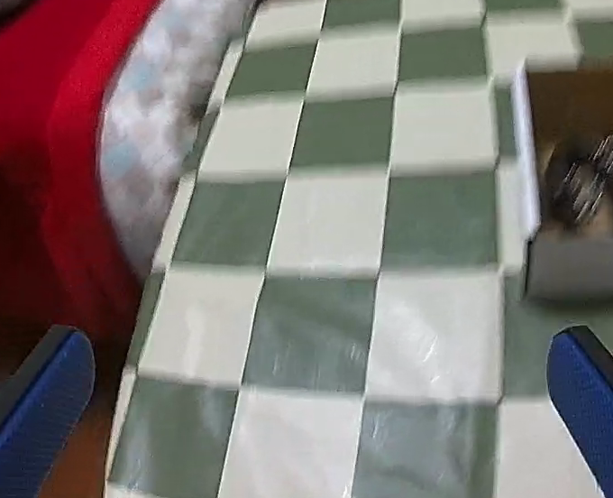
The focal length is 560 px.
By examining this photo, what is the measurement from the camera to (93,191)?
474 mm

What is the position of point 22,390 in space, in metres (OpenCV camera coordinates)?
(-0.050, 0.026, 0.087)

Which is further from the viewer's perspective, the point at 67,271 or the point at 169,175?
the point at 67,271

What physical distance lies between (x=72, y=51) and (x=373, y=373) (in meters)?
0.428

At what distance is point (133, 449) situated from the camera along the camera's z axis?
0.324 meters

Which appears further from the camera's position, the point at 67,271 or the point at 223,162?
the point at 67,271

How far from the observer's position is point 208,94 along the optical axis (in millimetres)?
531

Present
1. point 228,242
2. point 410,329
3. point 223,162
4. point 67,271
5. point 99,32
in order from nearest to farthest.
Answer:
point 410,329 → point 228,242 → point 223,162 → point 99,32 → point 67,271

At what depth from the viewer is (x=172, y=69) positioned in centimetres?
51.2

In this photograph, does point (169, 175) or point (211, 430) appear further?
point (169, 175)

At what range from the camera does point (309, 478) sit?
289 millimetres

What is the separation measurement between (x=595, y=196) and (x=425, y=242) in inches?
4.52

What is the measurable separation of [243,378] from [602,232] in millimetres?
236

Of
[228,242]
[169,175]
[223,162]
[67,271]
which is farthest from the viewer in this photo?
[67,271]

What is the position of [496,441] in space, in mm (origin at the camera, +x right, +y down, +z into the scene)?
(99, 105, 270)

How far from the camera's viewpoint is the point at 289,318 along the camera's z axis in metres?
0.345

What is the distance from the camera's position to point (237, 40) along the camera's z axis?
0.512m

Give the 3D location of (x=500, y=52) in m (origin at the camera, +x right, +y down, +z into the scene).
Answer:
(0.157, -0.154, 0.405)

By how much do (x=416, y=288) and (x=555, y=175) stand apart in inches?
4.40

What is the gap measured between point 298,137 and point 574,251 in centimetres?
23.7

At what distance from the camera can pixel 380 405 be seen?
0.300 meters

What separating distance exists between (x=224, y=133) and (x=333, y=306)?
18.7cm

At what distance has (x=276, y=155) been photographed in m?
0.418
